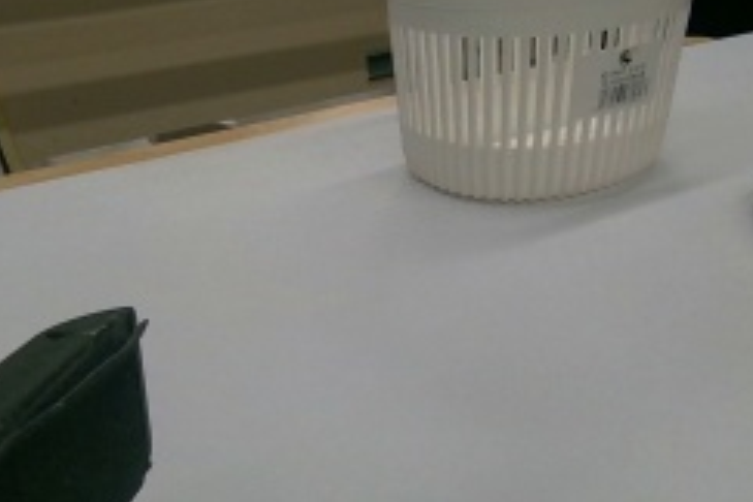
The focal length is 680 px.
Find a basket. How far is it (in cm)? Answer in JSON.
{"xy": [534, 38], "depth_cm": 29.2}
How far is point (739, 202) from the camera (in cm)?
32.7
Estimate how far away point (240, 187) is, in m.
0.39
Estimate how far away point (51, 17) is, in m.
1.25
